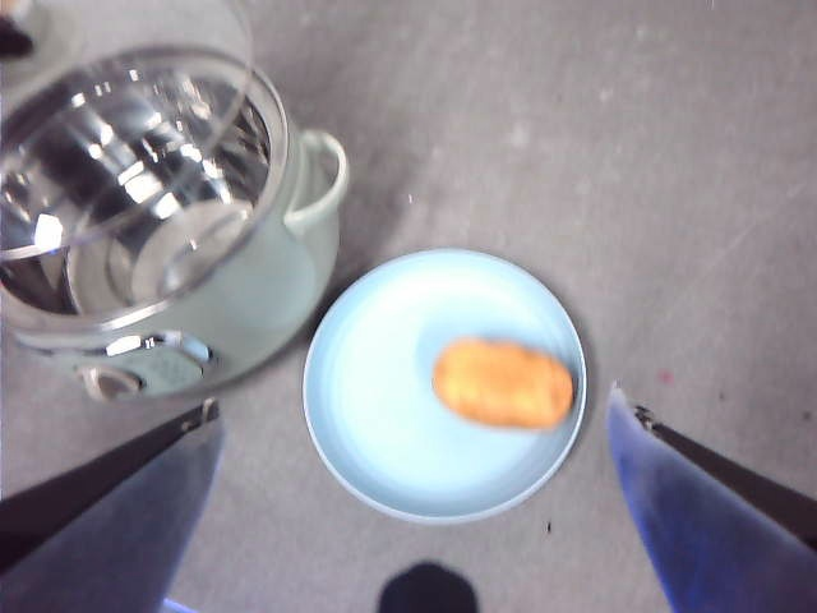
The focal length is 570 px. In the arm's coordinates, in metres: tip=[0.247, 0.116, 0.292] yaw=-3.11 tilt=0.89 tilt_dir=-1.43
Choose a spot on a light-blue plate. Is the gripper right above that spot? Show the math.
Light-blue plate: pixel (415, 460)
Where the gripper would land: (468, 552)
Error right in the picture ≈ -0.034 m
Error up in the picture ≈ 0.057 m
Picture right, in the arm's axes = (cos(yaw), sin(yaw)) = (cos(-3.11), sin(-3.11)) = (-1.000, -0.032)
Picture up, in the arm's axes = (-sin(yaw), cos(yaw)) = (0.032, -1.000)
Move = error right × picture right + error up × picture up = -0.034 × (-1.000, -0.032) + 0.057 × (0.032, -1.000) = (0.036, -0.056) m
Goal = tip + move = (0.247, 0.116) + (0.036, -0.056) = (0.283, 0.060) m
Length of the move = √(0.036² + (-0.056)²) = 0.067 m
Lined up (within 0.02 m)? 0.067 ≥ 0.02, so no
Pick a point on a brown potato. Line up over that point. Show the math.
Brown potato: pixel (498, 383)
Where the gripper would land: (468, 552)
Error right in the picture ≈ 0.025 m
Error up in the picture ≈ 0.091 m
Picture right, in the arm's axes = (cos(yaw), sin(yaw)) = (cos(-3.11), sin(-3.11)) = (-1.000, -0.032)
Picture up, in the arm's axes = (-sin(yaw), cos(yaw)) = (0.032, -1.000)
Move = error right × picture right + error up × picture up = 0.025 × (-1.000, -0.032) + 0.091 × (0.032, -1.000) = (-0.022, -0.092) m
Goal = tip + move = (0.247, 0.116) + (-0.022, -0.092) = (0.225, 0.024) m
Length of the move = √((-0.022)² + (-0.092)²) = 0.095 m
Already lined up (within 0.02 m)? 0.095 ≥ 0.02, so no
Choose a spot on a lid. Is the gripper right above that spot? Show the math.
Lid: pixel (129, 90)
Where the gripper would land: (468, 552)
Error right in the picture ≈ -0.238 m
Error up in the picture ≈ 0.309 m
Picture right, in the arm's axes = (cos(yaw), sin(yaw)) = (cos(-3.11), sin(-3.11)) = (-1.000, -0.032)
Picture up, in the arm's axes = (-sin(yaw), cos(yaw)) = (0.032, -1.000)
Move = error right × picture right + error up × picture up = -0.238 × (-1.000, -0.032) + 0.309 × (0.032, -1.000) = (0.248, -0.301) m
Goal = tip + move = (0.247, 0.116) + (0.248, -0.301) = (0.495, -0.185) m
Length of the move = √(0.248² + (-0.301)²) = 0.390 m
Lined up (within 0.02 m)? 0.390 ≥ 0.02, so no
